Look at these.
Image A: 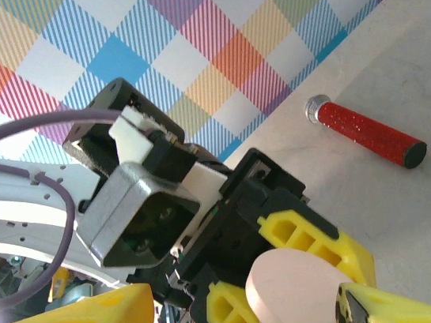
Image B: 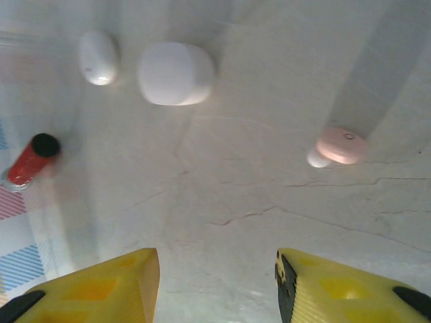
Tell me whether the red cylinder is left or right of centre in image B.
Left.

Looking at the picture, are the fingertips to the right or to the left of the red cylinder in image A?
Left.

